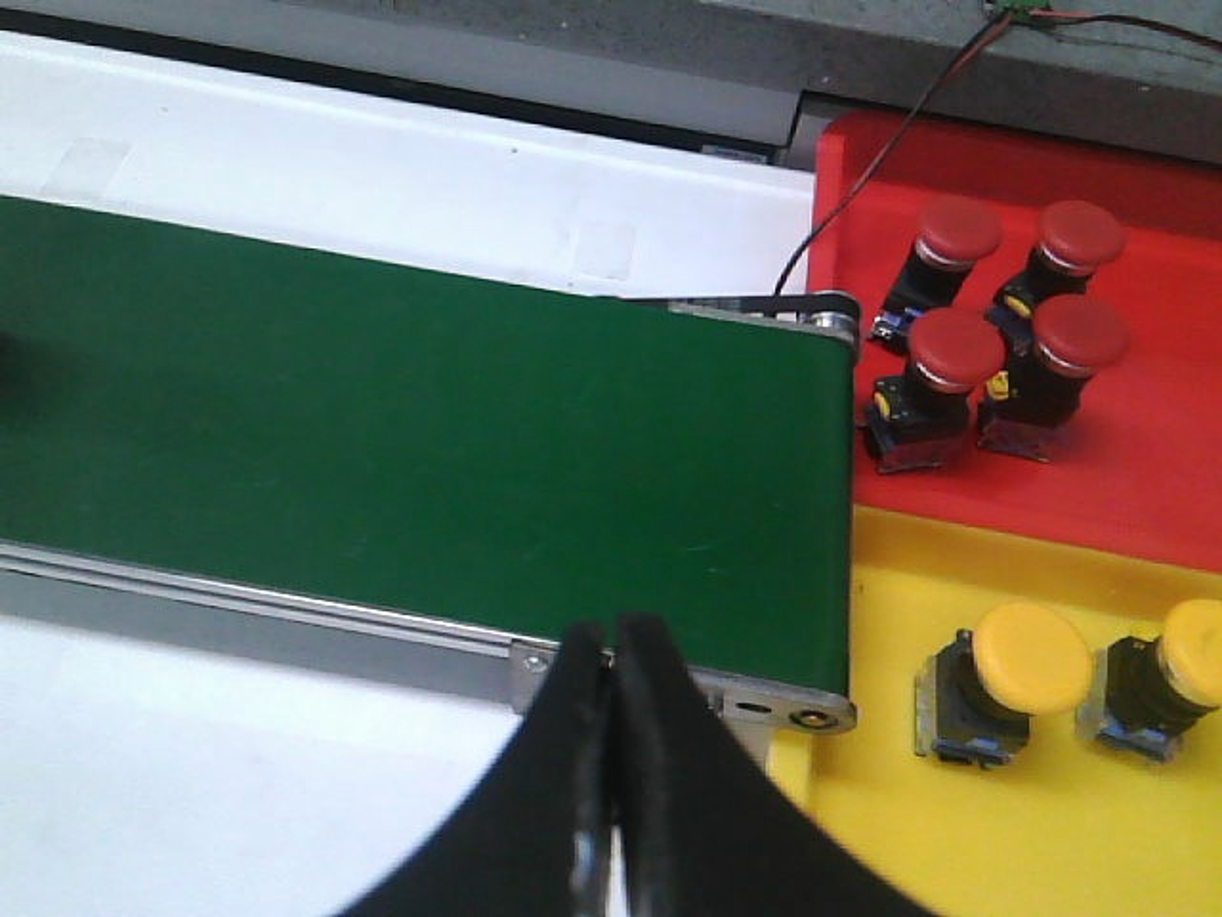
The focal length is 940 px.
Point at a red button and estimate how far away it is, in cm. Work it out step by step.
Pixel: (957, 344)
Endpoints: (932, 312), (979, 381)
Apparent size = √((979 - 932)² + (381 - 312)²) = 83 px
Real size ≈ 3.4 cm
Distance = focal length × real size / apparent size = 940 × 3.4 / 83 = 38.5 cm
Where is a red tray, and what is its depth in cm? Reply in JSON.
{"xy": [1131, 486], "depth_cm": 43.1}
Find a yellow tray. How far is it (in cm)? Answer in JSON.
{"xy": [1079, 830], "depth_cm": 34.5}
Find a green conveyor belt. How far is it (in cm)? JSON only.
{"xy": [524, 459], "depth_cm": 34.0}
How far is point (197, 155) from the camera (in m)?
0.512
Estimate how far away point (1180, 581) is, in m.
0.378
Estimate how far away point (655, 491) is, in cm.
33.6
